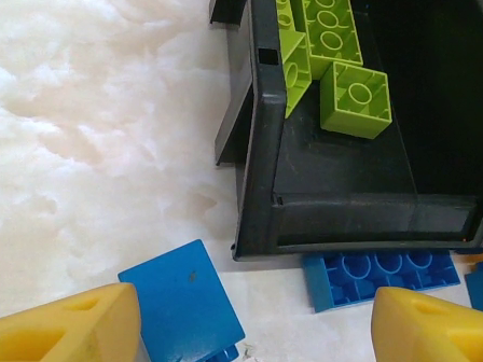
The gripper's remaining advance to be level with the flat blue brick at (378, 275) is 7.3cm.
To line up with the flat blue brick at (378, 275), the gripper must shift right.
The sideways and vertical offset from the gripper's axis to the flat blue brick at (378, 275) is 5.4cm right and 5.7cm down.
